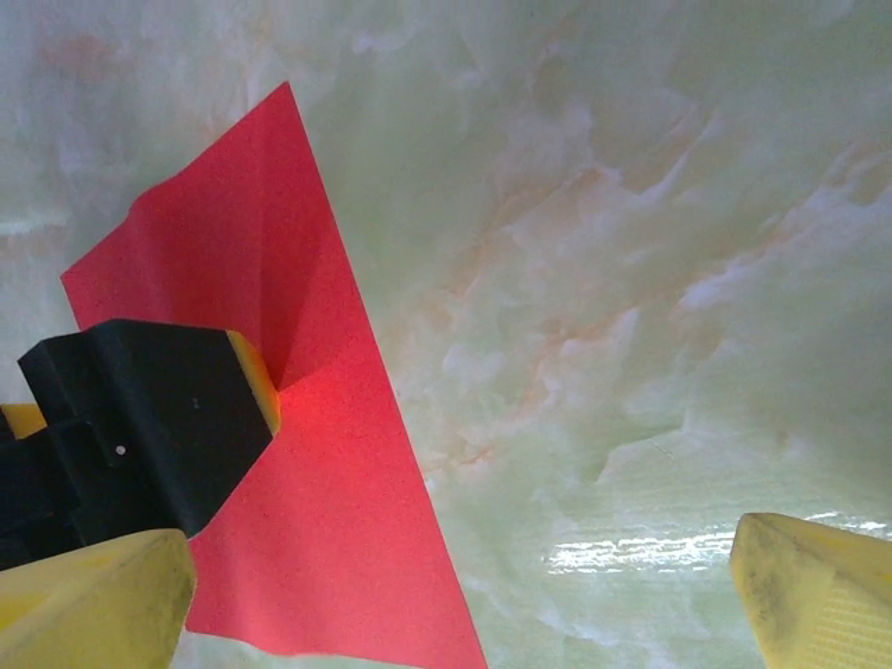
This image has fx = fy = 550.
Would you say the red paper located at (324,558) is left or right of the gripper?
left

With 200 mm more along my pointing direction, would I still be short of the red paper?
no

